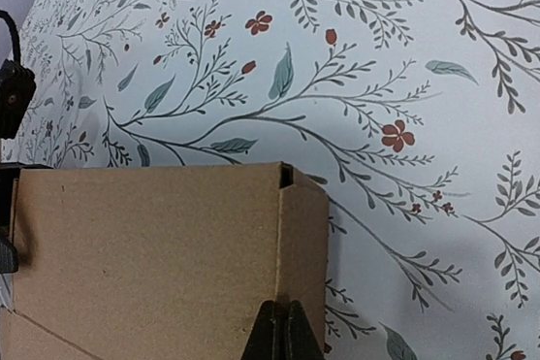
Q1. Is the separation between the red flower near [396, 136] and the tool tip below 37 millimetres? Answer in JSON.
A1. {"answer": false}

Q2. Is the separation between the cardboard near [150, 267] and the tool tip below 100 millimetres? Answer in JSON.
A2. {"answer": true}

